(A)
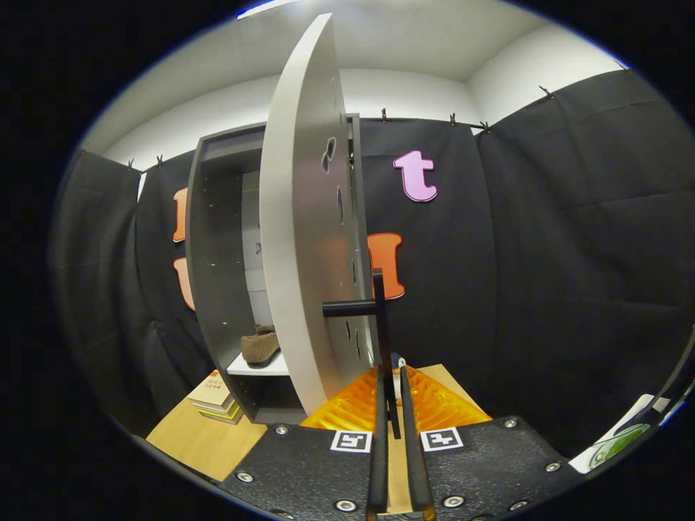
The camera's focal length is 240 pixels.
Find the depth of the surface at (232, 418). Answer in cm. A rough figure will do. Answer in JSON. {"value_cm": 50}
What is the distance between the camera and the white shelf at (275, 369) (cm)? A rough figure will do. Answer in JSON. {"value_cm": 44}
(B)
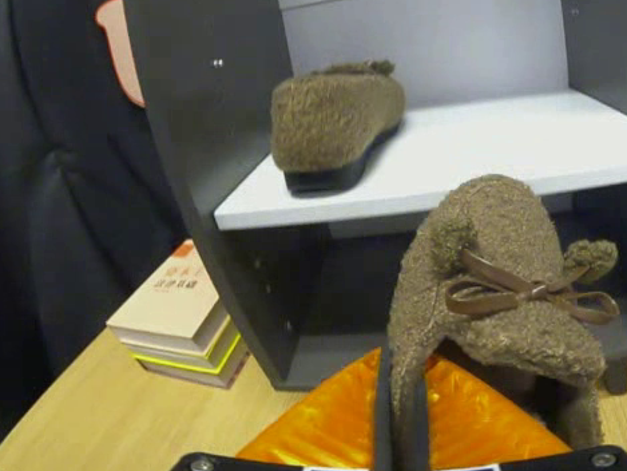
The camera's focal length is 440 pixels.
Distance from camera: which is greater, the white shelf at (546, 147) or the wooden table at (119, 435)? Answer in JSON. {"value": "wooden table"}
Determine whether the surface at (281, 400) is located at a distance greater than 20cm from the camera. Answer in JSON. {"value": true}
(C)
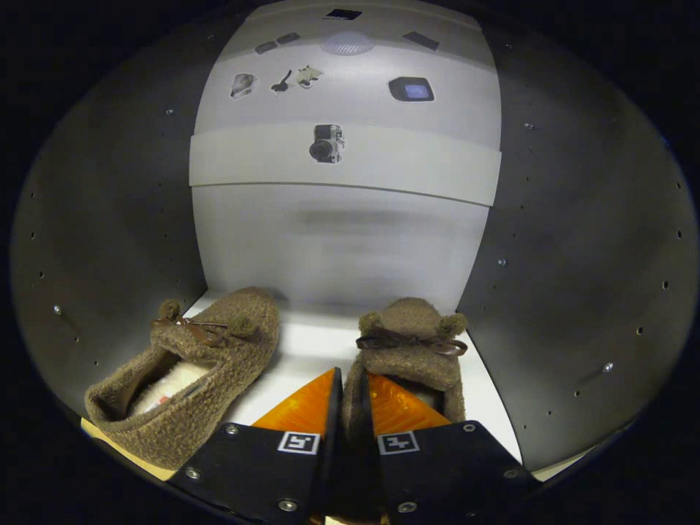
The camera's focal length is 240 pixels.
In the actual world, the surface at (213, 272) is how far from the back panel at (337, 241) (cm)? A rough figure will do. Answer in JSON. {"value_cm": 17}
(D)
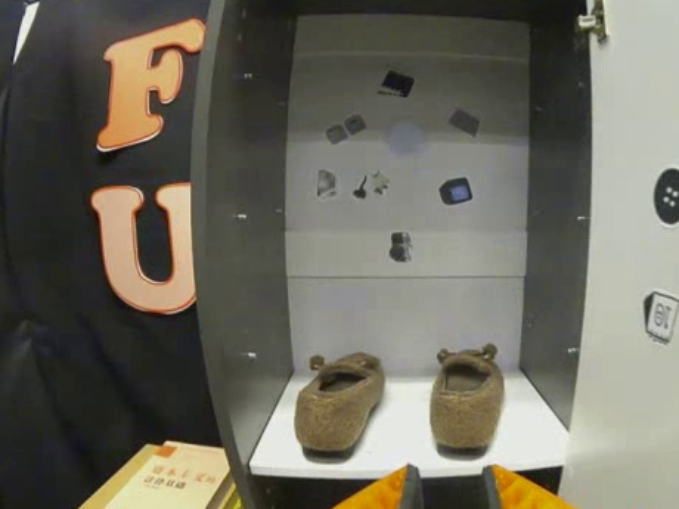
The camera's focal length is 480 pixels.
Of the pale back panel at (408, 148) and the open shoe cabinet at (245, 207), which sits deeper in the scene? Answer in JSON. {"value": "pale back panel"}
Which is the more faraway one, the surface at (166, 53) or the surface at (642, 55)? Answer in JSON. {"value": "surface at (166, 53)"}
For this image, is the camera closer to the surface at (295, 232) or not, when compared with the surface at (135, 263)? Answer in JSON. {"value": true}
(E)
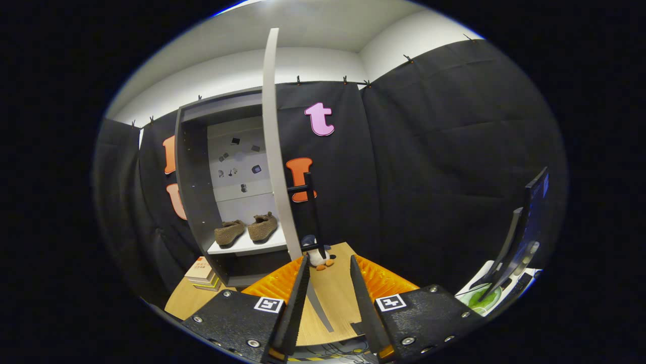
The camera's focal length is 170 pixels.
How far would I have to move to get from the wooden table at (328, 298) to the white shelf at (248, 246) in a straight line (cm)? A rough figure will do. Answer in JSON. {"value_cm": 38}
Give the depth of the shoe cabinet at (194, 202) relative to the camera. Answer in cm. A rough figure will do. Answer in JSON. {"value_cm": 45}
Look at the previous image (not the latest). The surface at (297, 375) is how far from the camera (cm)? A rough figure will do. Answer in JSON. {"value_cm": 67}
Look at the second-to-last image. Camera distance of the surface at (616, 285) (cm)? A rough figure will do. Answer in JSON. {"value_cm": 31}
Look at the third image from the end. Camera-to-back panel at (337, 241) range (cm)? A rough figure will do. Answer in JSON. {"value_cm": 24}
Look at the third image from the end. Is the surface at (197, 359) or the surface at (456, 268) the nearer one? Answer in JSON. {"value": "surface at (197, 359)"}
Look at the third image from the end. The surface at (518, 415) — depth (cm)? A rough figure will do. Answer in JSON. {"value_cm": 11}
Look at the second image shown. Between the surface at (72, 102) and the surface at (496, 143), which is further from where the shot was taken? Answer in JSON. {"value": "surface at (72, 102)"}
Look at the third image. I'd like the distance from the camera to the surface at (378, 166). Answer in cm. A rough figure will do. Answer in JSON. {"value_cm": 20}
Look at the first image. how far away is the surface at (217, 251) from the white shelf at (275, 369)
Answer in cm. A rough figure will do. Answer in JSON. {"value_cm": 34}
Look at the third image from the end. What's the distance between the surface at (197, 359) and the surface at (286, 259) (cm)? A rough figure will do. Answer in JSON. {"value_cm": 16}
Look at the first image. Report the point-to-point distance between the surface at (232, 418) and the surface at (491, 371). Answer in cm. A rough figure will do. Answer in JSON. {"value_cm": 115}
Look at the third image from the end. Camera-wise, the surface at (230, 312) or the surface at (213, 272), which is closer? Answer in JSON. {"value": "surface at (230, 312)"}
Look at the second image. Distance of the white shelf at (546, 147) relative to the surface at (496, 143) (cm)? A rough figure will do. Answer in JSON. {"value_cm": 4}
